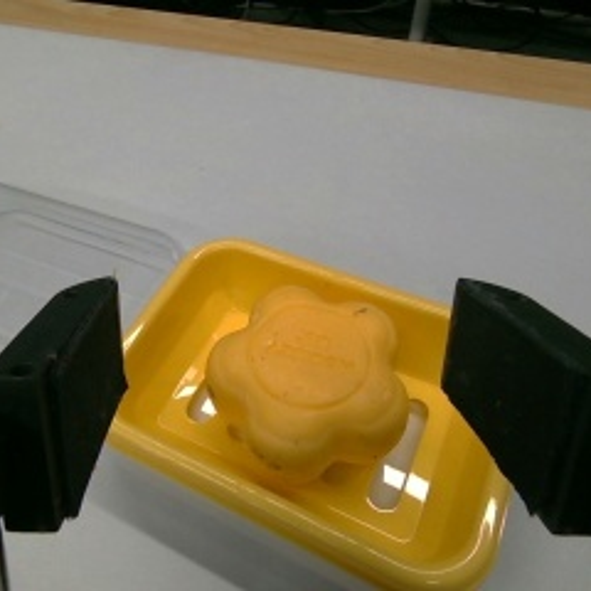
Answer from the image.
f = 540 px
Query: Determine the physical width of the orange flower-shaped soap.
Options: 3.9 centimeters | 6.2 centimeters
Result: 6.2 centimeters
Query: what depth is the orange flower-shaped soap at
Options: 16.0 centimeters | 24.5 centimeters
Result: 16.0 centimeters
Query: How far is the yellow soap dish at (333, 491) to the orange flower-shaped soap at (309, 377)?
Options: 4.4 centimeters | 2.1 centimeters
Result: 4.4 centimeters
